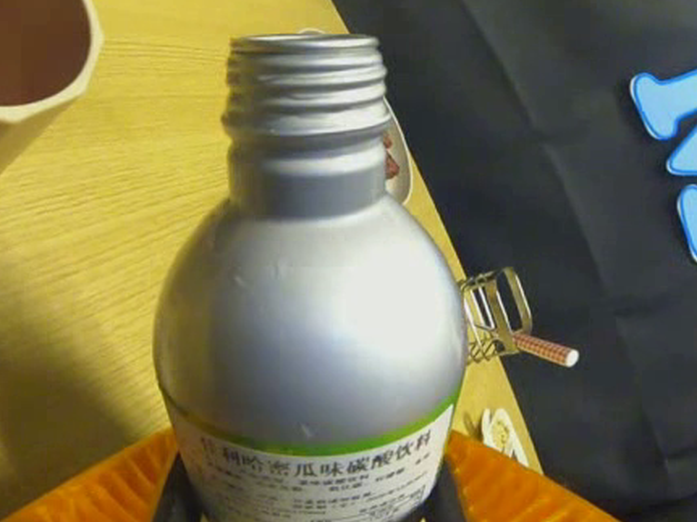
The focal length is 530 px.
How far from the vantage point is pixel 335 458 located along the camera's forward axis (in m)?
0.088

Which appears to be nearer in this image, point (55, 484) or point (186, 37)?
point (55, 484)

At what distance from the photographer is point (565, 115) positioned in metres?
0.690

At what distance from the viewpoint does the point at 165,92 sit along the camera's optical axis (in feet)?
1.116

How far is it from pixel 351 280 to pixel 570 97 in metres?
0.726

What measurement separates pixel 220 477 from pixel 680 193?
779 mm

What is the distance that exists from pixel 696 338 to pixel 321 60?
34.18 inches

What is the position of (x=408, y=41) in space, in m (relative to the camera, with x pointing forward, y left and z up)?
(0.729, -0.094, 0.376)

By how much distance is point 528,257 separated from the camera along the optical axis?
2.545 ft

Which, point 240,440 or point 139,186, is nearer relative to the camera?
point 240,440

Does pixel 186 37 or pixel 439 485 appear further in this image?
pixel 186 37

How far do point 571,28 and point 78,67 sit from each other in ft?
2.352

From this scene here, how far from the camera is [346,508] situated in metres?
0.098

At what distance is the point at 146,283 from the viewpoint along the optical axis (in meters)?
0.269

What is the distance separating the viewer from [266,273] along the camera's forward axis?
0.083 metres

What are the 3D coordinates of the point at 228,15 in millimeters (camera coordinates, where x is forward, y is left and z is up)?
(451, 114, 271)

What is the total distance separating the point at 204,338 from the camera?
3.34 inches

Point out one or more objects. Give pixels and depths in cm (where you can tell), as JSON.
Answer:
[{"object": "small metal clip", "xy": [508, 319]}, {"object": "bottle", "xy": [309, 267], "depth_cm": 8.3}]
